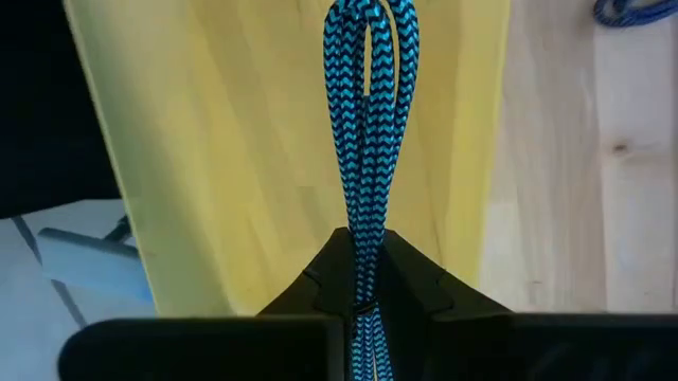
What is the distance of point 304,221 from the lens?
25.0 cm

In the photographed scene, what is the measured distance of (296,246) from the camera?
0.847ft

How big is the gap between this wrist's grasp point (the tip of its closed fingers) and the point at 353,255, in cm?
2.4

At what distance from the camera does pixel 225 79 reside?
218mm

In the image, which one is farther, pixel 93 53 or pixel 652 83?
pixel 93 53

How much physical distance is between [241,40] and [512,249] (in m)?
0.212

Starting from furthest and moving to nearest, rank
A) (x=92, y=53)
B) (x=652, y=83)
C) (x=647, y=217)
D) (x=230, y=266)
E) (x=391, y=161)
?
1. (x=230, y=266)
2. (x=92, y=53)
3. (x=647, y=217)
4. (x=652, y=83)
5. (x=391, y=161)

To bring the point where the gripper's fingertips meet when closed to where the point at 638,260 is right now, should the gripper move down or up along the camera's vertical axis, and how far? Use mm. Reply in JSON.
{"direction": "down", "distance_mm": 25}

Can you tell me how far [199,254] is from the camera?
10.41 inches

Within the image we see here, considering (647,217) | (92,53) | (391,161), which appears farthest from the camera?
(92,53)

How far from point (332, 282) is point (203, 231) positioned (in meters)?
0.214

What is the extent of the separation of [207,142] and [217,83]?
1.64 inches

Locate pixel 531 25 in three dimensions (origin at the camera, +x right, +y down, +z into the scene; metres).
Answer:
(0.097, -0.082, 0.172)

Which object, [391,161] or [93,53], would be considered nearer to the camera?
[391,161]

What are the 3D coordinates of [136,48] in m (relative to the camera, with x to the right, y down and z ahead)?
(-0.126, -0.087, 0.213)

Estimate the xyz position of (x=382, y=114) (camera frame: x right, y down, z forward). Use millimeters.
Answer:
(11, -18, 87)

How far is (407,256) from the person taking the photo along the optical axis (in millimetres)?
85

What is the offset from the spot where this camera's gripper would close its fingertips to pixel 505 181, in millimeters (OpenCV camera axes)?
(89, -23, 94)

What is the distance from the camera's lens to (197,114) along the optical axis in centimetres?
22.8

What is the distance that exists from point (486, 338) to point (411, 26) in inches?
2.90

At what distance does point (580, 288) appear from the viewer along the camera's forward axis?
0.710ft

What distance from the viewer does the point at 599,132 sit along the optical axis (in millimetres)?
182

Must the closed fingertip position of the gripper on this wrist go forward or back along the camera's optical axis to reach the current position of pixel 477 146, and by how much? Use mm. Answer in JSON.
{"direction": "forward", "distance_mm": 90}

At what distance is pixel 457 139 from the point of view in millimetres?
200

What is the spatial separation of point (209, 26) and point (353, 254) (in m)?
0.183

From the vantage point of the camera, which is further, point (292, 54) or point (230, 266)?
point (230, 266)

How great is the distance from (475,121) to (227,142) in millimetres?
159
